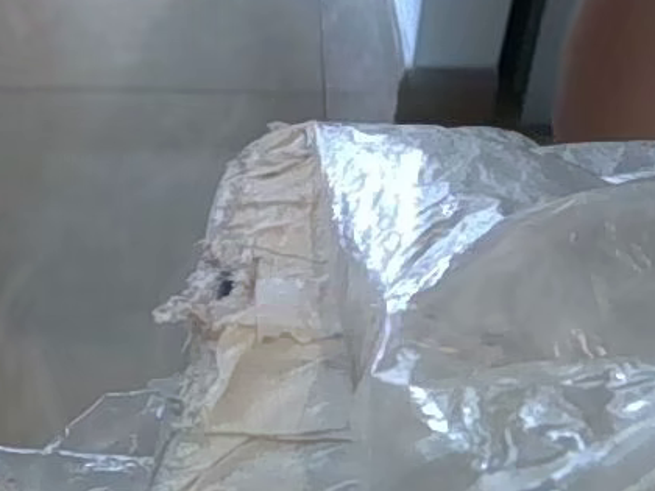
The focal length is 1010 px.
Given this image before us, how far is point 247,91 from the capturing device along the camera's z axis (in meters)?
1.222

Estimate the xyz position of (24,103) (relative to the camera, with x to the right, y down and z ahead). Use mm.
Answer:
(-366, -170, 1184)

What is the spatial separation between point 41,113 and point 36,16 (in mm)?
207

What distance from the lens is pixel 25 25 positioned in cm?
129.0

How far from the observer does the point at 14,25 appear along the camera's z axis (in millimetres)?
1289

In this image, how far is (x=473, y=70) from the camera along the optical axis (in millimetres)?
1162

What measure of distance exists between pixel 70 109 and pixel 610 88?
2.386 ft

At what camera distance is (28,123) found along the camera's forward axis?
1157 mm

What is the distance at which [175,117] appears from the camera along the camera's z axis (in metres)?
1.181

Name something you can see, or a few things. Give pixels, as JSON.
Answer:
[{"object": "bag", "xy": [647, 404]}]

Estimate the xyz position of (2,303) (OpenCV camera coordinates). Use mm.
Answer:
(-321, 57, 973)

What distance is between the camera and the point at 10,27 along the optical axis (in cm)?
128.9

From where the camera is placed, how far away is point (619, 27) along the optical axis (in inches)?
24.09
